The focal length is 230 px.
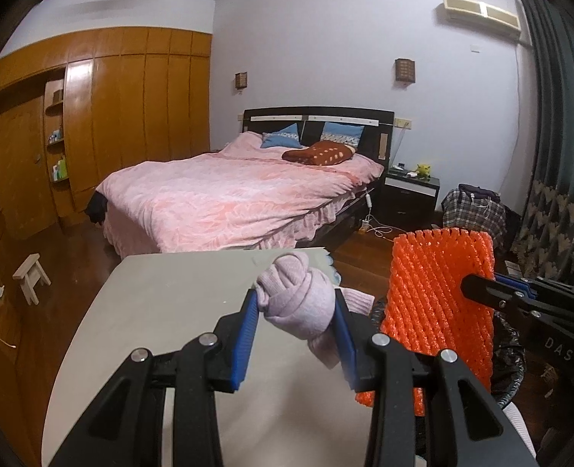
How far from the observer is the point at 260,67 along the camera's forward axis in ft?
8.27

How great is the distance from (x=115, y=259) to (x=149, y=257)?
4.420ft

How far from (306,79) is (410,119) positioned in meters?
1.24

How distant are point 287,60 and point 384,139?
1544 mm

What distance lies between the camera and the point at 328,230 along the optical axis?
1305mm

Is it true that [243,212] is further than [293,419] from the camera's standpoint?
Yes

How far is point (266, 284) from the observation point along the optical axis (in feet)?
0.37

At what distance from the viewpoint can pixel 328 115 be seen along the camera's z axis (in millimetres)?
2253

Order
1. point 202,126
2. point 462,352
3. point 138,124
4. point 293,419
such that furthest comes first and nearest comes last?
point 202,126
point 138,124
point 293,419
point 462,352

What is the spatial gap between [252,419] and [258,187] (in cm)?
95.6

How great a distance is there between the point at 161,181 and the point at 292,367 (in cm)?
128.0

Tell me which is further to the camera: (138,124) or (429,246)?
(138,124)

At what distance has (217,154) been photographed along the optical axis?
7.200ft

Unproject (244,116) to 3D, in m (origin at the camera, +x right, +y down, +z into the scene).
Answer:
(-0.596, -1.611, 2.911)

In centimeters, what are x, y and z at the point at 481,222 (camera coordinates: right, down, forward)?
(166.0, -10.5, 149.5)

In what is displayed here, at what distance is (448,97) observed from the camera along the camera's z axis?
4.917ft

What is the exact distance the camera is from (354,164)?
5.911 feet

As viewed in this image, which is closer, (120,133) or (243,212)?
(243,212)

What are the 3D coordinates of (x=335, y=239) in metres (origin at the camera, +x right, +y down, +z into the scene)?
(0.314, 0.041, 1.493)

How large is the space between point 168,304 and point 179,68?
3.62 metres

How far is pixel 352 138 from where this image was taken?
202.8 centimetres

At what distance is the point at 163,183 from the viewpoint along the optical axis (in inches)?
46.30

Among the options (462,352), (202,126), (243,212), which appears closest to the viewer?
(462,352)
